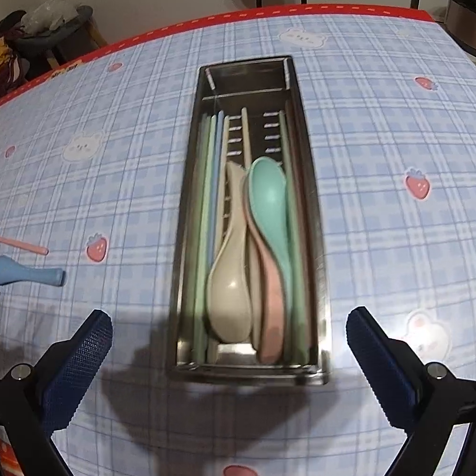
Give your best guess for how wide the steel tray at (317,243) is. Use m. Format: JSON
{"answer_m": 0.096}
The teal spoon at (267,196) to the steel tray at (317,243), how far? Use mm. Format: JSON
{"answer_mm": 58}
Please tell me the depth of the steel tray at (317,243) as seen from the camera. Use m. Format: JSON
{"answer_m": 0.174}
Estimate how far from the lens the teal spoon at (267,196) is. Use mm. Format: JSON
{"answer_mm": 213}
